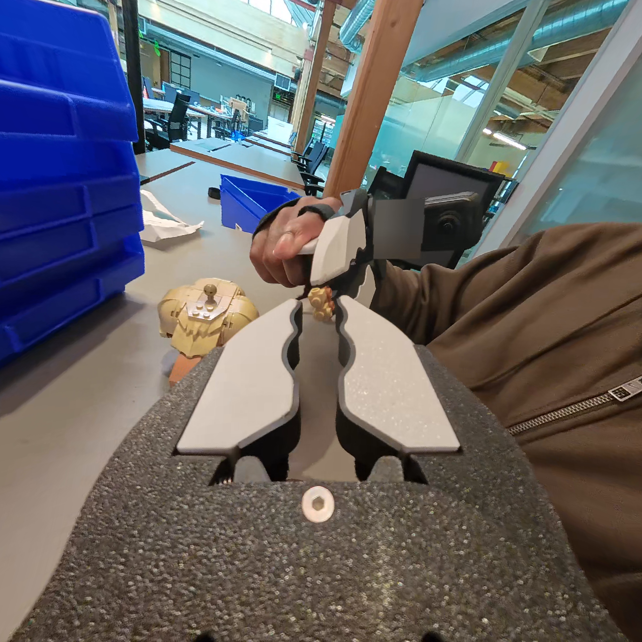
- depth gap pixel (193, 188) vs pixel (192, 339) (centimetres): 80
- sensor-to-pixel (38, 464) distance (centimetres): 16
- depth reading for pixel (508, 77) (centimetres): 227
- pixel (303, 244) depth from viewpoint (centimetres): 17
